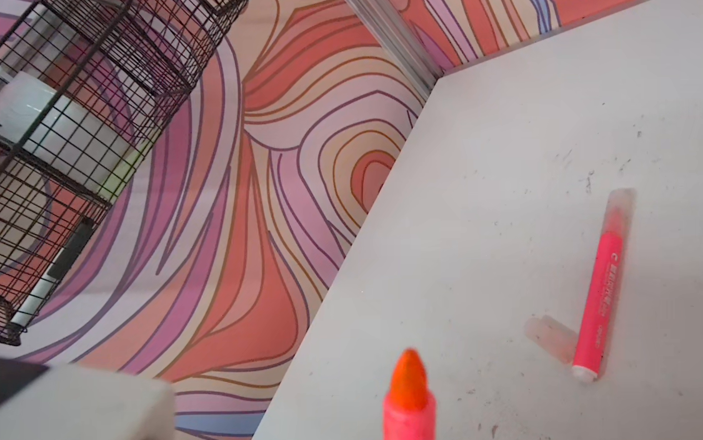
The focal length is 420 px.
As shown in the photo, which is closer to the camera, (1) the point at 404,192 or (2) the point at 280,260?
(1) the point at 404,192

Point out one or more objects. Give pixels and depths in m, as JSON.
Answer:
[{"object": "loose pen cap", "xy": [550, 337], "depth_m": 0.274}, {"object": "capped pink-red pen", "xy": [600, 296], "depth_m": 0.259}]

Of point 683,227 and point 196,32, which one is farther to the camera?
point 196,32

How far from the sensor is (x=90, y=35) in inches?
18.29

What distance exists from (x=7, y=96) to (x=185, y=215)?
209 millimetres

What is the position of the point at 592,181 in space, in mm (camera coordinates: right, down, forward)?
(200, -29, 330)

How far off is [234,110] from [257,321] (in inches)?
10.10

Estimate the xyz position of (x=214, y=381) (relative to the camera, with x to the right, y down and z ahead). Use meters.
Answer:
(-0.172, 0.194, 0.544)

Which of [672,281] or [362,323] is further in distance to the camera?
[362,323]

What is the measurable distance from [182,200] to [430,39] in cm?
42.2

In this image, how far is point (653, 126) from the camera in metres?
0.315

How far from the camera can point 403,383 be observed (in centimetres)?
5.9

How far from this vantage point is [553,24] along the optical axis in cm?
51.8

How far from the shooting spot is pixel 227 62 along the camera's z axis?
55.6cm

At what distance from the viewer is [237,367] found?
55.8cm

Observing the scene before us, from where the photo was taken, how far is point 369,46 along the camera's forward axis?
660mm

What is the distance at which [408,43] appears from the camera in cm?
66.8

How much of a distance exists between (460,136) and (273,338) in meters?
0.354
